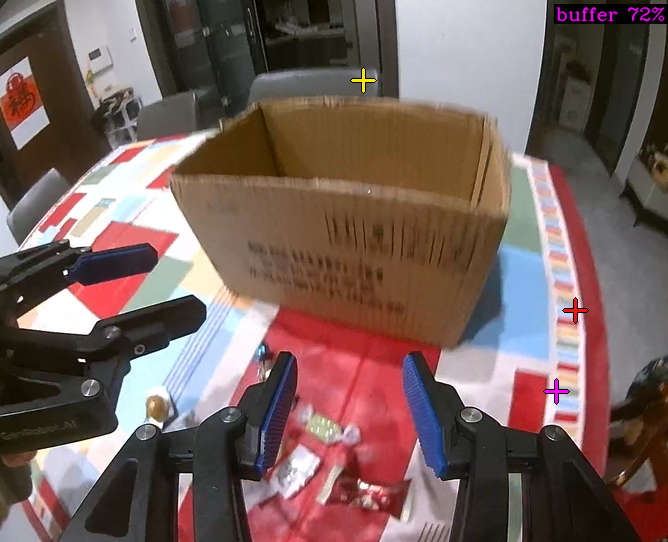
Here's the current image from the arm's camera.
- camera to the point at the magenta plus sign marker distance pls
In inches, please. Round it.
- 7 inches
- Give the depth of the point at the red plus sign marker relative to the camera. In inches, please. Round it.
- 9 inches
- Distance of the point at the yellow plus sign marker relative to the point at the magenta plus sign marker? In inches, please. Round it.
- 25 inches
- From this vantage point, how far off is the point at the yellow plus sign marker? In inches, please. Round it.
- 21 inches
